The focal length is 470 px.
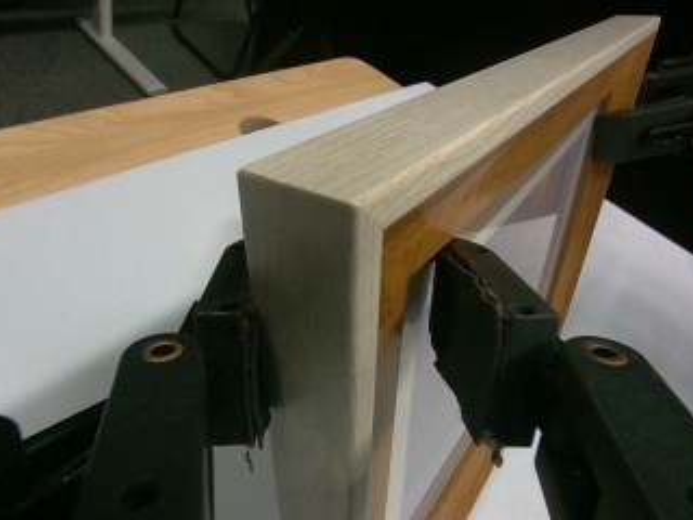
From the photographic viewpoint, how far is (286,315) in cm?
8.1

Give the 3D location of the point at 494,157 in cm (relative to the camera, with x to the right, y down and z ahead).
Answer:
(3.4, -2.4, 11.2)

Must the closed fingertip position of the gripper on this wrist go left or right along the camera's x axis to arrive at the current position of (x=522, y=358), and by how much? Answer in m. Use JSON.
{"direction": "right", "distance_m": 0.027}

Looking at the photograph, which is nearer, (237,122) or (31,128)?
(31,128)

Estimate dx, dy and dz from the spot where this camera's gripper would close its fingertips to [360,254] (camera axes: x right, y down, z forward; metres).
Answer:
(0.001, -0.008, -0.046)

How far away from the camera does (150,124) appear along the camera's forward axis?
1.269ft

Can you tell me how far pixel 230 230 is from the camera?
31.0 cm

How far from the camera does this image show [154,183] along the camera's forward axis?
0.317 meters

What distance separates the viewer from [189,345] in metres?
0.071

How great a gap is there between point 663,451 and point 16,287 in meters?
0.271

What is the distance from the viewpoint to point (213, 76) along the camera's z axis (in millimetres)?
1649

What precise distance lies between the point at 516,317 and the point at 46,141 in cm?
37.1

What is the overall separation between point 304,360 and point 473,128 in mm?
54

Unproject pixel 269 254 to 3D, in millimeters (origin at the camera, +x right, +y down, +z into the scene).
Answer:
(-13, -1, 78)

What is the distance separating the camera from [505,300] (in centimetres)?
8.0

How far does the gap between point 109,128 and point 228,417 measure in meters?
0.362

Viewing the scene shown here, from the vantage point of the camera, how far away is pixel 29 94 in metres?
1.270

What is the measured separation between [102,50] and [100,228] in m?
1.582

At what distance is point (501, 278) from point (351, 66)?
57.2 cm

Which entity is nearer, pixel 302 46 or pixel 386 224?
pixel 386 224

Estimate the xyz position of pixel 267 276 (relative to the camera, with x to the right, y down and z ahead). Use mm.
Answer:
(-14, 3, 81)

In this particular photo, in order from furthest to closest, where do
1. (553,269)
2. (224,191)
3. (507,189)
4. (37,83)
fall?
(37,83) > (224,191) > (553,269) > (507,189)

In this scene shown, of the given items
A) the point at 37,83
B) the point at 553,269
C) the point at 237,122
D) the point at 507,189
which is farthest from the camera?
the point at 37,83

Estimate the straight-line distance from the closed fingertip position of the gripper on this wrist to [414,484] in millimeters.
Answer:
91

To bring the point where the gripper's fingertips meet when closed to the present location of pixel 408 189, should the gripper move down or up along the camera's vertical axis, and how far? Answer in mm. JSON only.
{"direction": "up", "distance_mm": 19}

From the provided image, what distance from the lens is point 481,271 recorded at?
88mm

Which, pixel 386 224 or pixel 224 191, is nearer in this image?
pixel 386 224
